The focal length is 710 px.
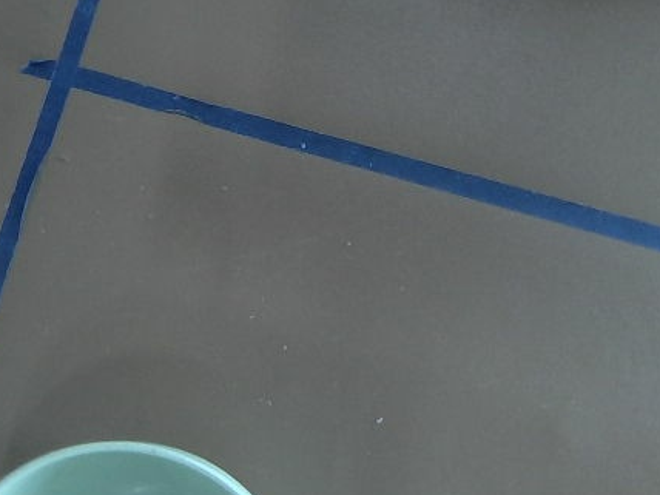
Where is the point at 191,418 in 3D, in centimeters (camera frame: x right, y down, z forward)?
(-5.9, 7.3, 30.2)

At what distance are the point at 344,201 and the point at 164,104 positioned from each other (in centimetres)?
9.1

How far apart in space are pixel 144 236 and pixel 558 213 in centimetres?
17.7

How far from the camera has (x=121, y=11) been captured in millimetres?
313

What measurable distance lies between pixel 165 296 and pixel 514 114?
168 mm

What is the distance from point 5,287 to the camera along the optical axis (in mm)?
306

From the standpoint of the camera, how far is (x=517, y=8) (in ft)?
1.02

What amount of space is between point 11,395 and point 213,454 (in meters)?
0.09

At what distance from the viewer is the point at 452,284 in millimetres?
305

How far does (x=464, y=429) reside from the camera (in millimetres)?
301

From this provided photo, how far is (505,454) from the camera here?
0.986ft

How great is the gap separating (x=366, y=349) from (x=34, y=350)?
0.471 ft

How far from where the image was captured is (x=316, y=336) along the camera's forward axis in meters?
0.30

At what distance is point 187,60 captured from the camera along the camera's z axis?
31.1cm

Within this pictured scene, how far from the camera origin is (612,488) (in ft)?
0.98

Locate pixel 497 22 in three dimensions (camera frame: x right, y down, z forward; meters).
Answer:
(0.072, -0.098, 0.311)

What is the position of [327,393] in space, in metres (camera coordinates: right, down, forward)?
(-0.001, 0.061, 0.302)

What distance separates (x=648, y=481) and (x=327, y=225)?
0.17 metres
